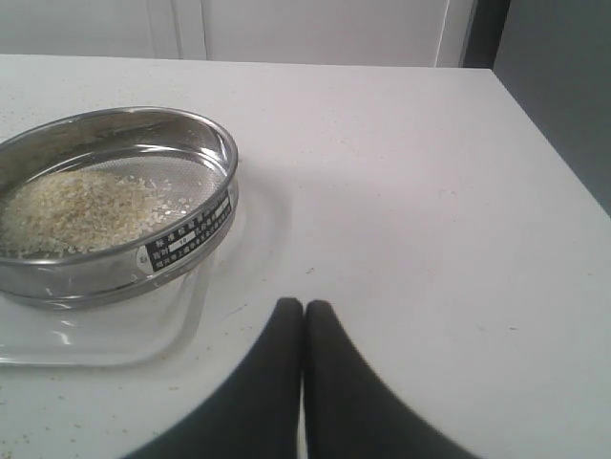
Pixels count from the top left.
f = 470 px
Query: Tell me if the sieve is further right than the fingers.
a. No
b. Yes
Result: a. No
